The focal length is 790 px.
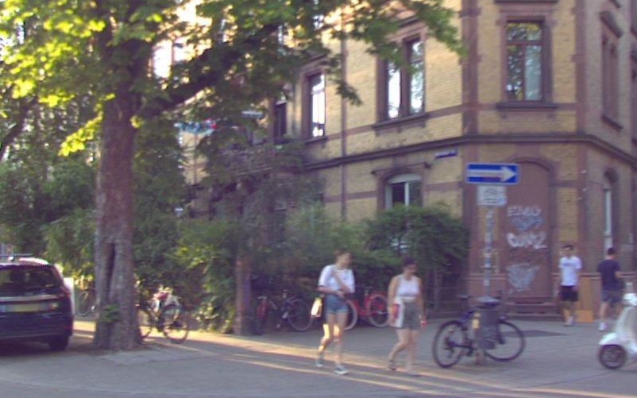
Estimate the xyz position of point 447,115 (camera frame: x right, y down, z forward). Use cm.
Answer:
(338, -211, 2105)

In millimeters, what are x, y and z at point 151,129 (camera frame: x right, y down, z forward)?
(-2728, -1093, 12868)

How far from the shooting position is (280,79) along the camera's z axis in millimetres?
18073

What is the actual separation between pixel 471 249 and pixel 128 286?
958 cm

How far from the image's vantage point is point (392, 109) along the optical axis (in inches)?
938

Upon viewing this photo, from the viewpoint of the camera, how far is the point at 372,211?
2325 centimetres

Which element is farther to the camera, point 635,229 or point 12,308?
point 635,229

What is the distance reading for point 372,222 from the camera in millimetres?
20220

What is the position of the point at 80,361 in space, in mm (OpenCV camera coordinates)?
(-3845, 2553, 12580)

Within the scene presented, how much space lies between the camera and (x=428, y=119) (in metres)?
21.6

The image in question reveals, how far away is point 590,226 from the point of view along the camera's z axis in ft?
67.4

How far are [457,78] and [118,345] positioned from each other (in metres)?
11.5

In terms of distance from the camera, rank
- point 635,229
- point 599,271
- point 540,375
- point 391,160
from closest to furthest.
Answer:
point 540,375 < point 599,271 < point 391,160 < point 635,229

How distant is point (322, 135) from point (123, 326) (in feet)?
42.8

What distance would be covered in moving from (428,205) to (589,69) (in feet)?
17.8

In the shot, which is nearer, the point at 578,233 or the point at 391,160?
the point at 578,233

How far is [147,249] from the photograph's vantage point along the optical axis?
64.3 feet

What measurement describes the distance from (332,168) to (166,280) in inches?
300

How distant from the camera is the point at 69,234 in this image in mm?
22784

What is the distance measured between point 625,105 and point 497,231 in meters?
7.39

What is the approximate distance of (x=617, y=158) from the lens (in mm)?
23343

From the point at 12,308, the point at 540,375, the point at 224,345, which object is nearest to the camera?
the point at 540,375

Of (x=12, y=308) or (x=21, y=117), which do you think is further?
(x=21, y=117)
